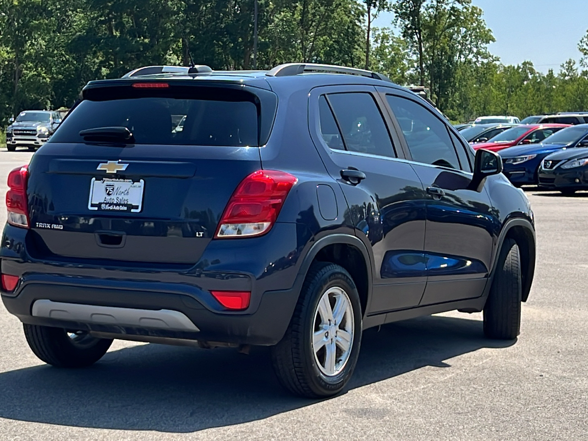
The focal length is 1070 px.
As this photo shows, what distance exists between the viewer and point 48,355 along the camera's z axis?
609cm

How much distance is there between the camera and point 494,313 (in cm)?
734

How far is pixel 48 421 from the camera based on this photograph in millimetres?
5043

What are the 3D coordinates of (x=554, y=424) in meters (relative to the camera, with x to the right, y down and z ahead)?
(1.25, 0.98, 5.17)

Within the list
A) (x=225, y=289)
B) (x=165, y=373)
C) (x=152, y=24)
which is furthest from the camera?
(x=152, y=24)

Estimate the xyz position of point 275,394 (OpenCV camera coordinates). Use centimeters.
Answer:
(-10, 92, 567)

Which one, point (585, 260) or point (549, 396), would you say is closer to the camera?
point (549, 396)

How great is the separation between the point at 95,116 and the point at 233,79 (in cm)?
78

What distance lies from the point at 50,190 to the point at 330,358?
1690mm

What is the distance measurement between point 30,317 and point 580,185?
65.7ft

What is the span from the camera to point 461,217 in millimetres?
6851

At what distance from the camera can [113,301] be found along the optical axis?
17.0ft

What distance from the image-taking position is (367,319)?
5994 millimetres

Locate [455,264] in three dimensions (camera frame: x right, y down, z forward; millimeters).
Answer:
(1019, 277, 6788)

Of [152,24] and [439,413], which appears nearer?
[439,413]

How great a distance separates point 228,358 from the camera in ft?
21.9

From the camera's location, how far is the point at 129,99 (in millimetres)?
5707

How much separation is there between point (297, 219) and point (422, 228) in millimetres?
1416

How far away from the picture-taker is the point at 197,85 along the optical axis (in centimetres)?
552

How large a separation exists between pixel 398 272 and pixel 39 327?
205 centimetres

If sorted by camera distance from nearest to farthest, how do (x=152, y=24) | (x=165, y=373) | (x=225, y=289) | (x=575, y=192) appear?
1. (x=225, y=289)
2. (x=165, y=373)
3. (x=575, y=192)
4. (x=152, y=24)

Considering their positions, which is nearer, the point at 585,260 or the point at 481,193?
the point at 481,193

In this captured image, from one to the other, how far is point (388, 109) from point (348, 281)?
135 cm
